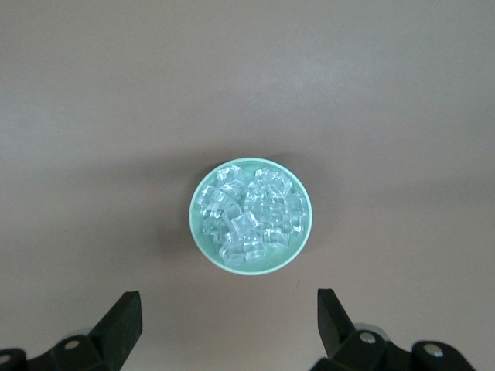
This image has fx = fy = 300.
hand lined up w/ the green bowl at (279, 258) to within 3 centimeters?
No.

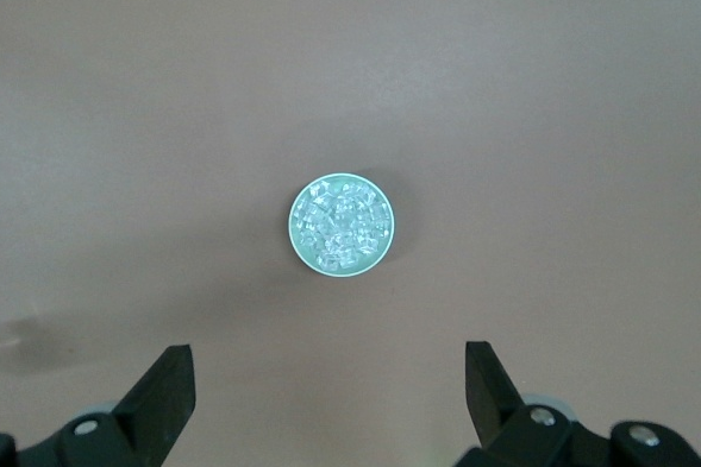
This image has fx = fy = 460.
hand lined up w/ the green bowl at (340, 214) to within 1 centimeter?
No.

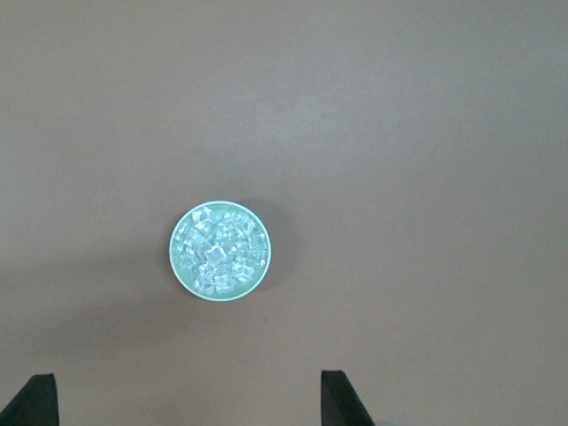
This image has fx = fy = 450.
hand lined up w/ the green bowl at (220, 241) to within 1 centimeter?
No.

